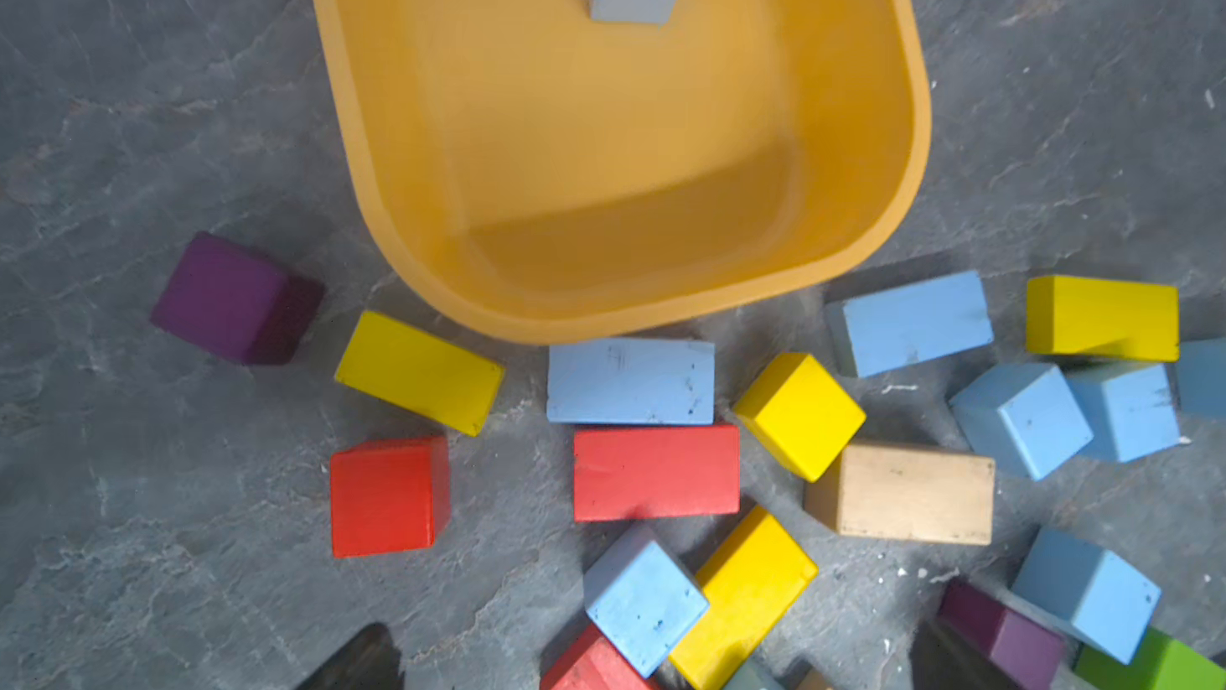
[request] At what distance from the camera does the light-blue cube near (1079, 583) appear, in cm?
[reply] 21.2 cm from the camera.
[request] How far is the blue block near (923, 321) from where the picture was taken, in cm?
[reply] That's 21.9 cm.
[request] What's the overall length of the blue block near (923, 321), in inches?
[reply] My estimate is 2.5 in.
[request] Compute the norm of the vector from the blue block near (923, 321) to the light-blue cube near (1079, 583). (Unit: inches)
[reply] About 4.3 in.
